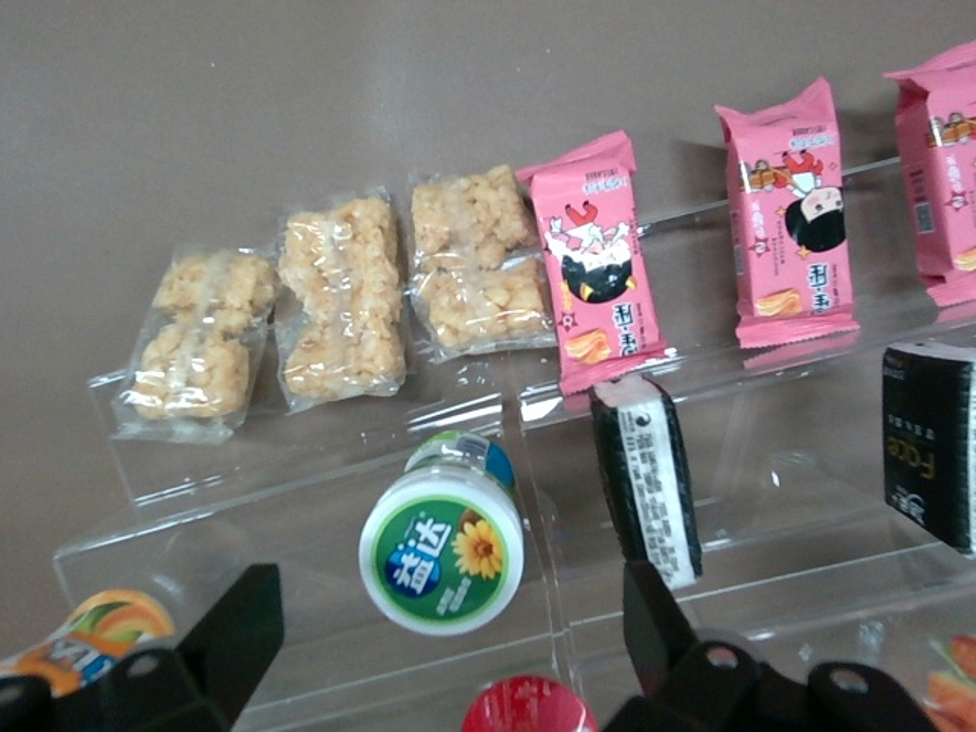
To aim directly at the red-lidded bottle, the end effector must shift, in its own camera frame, down.
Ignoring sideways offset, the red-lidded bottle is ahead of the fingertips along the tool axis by 4cm.
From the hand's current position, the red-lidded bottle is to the right.
